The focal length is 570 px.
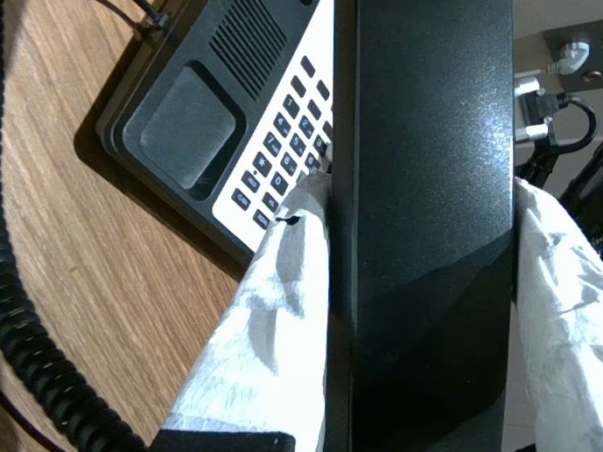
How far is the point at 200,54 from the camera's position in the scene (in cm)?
31.0

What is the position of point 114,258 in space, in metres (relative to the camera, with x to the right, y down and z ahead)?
(-0.098, 0.017, 0.316)

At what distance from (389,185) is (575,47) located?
0.69 metres

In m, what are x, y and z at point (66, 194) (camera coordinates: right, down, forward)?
(-0.112, -0.015, 0.291)

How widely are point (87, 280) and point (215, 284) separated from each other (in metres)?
0.09

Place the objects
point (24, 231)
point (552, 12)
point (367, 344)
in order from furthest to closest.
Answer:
1. point (552, 12)
2. point (24, 231)
3. point (367, 344)

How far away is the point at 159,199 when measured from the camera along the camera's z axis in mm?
327

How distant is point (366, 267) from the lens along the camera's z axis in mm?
93

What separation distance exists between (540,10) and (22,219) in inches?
22.71

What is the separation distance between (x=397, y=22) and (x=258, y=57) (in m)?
0.26

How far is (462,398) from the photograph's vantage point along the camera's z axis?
0.09 meters

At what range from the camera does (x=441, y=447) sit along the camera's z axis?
9.3 centimetres

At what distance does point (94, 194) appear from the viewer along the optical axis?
301mm

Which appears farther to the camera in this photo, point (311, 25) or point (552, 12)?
point (552, 12)

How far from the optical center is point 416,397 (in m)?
0.09

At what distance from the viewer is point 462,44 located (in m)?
0.10

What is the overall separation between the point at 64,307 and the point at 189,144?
10.2cm

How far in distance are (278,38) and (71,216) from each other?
16.1 centimetres

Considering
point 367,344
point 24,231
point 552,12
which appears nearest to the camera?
point 367,344

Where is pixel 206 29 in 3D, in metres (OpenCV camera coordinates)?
(-0.050, -0.105, 0.312)

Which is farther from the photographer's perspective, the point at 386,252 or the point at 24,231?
the point at 24,231

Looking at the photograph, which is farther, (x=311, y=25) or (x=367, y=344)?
(x=311, y=25)

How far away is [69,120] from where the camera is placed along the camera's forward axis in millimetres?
289
